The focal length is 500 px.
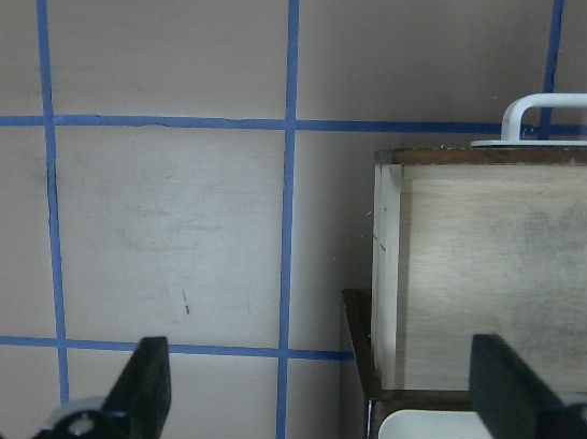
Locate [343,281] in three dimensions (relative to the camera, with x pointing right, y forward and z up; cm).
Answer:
(5.0, 51.0, -6.3)

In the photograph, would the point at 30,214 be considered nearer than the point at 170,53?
No

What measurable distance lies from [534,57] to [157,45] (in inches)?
13.85

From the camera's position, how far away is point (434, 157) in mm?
296

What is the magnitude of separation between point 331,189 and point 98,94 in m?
0.24

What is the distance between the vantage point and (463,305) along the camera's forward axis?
377 mm

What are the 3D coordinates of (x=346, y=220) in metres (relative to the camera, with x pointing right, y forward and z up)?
(0.053, 0.499, -0.001)

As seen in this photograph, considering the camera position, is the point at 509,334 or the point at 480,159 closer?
the point at 480,159

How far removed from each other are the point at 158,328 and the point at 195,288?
60 mm

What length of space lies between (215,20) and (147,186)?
0.17 m

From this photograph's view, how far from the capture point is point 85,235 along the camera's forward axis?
0.51m

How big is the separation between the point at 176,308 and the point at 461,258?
0.29 metres

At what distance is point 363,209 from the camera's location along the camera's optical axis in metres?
0.50

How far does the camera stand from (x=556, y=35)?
0.46m

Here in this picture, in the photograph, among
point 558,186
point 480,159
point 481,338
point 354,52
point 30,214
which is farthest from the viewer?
point 30,214

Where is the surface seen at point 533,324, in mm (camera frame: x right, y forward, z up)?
(179, 377, -78)

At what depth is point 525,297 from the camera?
374 mm

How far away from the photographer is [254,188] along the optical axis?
49.6 cm

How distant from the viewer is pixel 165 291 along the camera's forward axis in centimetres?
51.8

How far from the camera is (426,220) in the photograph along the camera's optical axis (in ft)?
1.22

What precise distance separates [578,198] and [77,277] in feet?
1.52

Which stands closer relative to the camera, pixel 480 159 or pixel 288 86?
pixel 480 159

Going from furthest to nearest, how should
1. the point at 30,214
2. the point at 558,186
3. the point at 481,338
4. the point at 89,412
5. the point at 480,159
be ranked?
1. the point at 30,214
2. the point at 558,186
3. the point at 480,159
4. the point at 481,338
5. the point at 89,412
